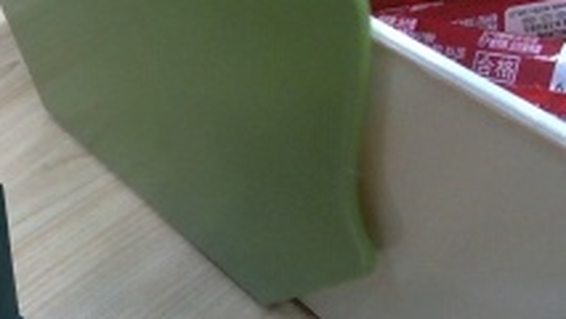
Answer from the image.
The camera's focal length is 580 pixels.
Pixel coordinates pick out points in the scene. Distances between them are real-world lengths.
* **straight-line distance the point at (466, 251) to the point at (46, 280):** 143 mm.
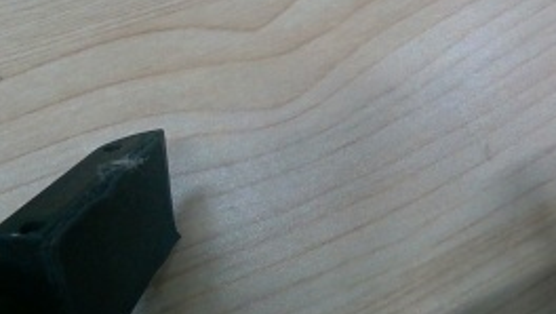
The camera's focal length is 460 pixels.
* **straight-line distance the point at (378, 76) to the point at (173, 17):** 59 mm.
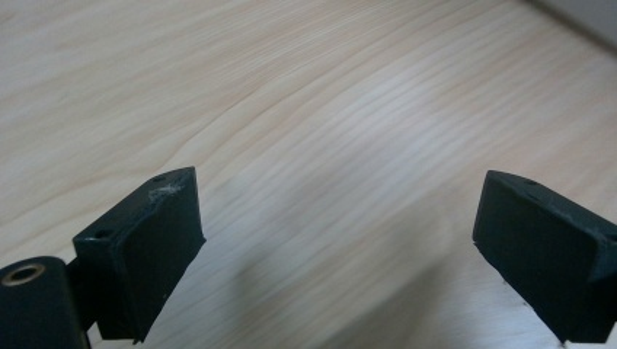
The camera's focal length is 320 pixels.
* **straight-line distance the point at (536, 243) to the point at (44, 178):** 183 mm.
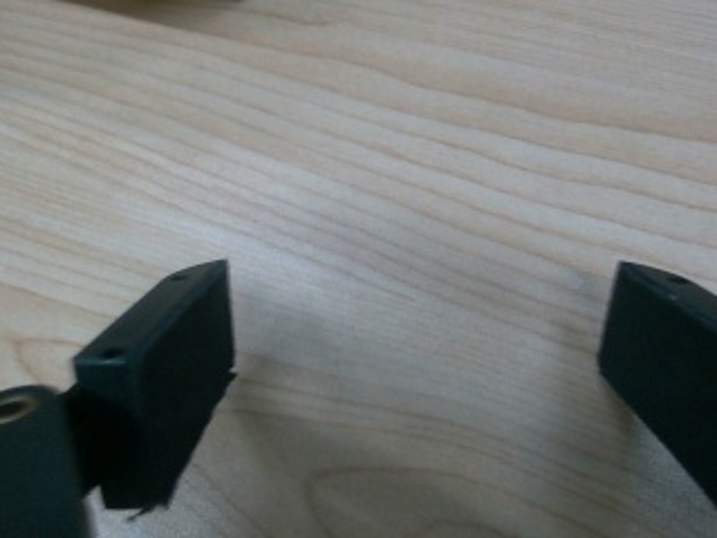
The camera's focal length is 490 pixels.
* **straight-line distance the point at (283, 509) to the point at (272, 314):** 41 mm.
